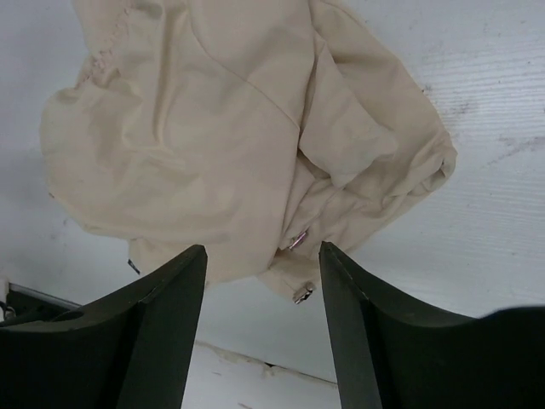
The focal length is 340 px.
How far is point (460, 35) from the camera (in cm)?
25.4
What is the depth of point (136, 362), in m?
0.08
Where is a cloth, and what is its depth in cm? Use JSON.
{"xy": [214, 128], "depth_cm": 29.4}
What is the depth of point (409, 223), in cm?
28.1
